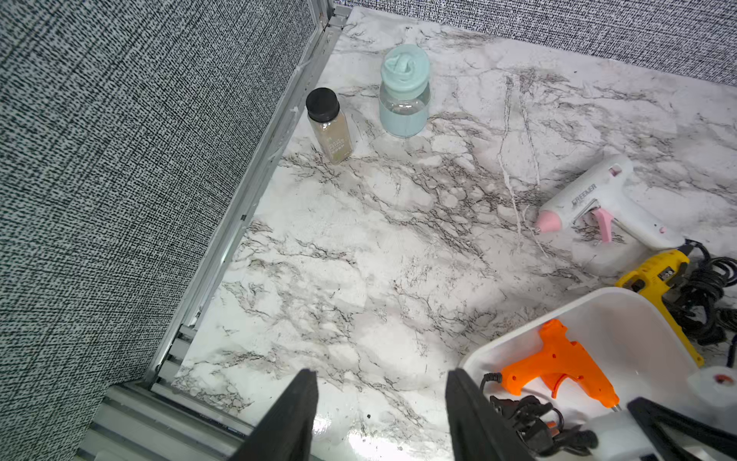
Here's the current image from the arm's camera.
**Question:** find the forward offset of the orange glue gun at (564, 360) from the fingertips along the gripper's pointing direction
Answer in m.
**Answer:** That'd be 0.148m.

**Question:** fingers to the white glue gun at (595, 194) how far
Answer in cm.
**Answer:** About 40.7cm.

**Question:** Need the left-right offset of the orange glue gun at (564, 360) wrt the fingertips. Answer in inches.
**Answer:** Should be 8.8in to the right.

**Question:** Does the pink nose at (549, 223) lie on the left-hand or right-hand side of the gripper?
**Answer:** Pretty sure it's right.

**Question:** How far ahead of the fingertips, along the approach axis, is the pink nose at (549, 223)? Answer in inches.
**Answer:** 10.1in or so.

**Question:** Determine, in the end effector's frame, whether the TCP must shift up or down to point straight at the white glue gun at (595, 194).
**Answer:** The gripper should go down.

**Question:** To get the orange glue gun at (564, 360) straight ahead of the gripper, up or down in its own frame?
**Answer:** It's down.

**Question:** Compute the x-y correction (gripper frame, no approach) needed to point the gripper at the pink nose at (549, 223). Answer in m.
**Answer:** It's 0.234m to the right and 0.057m down.

